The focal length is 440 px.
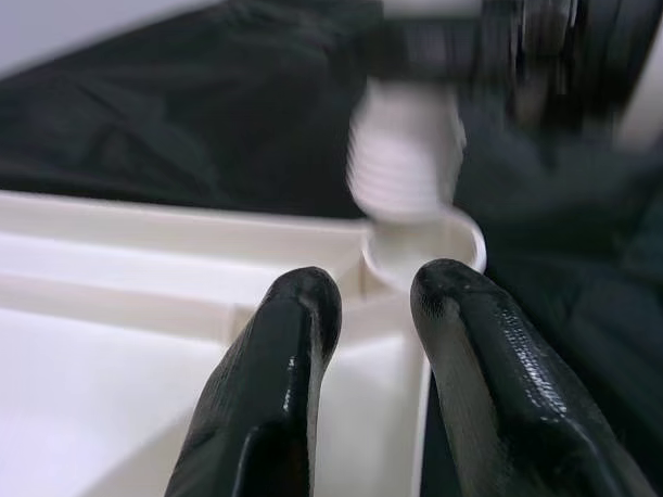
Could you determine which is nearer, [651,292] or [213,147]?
[651,292]

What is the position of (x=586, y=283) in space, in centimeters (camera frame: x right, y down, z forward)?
(13.1, 1.8, 22.4)

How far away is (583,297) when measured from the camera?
8.57 inches

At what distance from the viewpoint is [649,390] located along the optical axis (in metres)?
0.182

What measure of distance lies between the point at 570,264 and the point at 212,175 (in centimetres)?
24.0

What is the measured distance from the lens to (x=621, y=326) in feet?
0.669

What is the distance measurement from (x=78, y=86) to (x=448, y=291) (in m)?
0.503

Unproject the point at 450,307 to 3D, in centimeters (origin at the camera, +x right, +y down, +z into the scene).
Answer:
(2.1, 1.0, 7.7)

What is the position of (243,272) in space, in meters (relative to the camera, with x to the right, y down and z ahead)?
(-0.047, 0.013, 0.235)

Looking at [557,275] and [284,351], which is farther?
[557,275]

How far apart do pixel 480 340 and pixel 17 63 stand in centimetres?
50.8

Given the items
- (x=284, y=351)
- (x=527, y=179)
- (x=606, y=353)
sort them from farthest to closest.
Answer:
(x=527, y=179)
(x=606, y=353)
(x=284, y=351)

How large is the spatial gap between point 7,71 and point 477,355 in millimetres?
504

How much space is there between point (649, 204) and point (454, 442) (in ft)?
0.877

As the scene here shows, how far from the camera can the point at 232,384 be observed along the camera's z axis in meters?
0.062

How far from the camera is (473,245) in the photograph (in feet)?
0.722

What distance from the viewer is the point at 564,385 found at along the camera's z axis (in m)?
0.060

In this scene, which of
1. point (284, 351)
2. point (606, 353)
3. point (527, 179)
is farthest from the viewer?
point (527, 179)

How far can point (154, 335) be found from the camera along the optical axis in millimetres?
211

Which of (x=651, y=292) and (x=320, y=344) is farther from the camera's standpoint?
(x=651, y=292)

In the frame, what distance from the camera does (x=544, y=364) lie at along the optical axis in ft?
0.204

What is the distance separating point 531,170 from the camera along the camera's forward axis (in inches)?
11.68

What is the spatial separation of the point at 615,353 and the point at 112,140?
1.263 ft
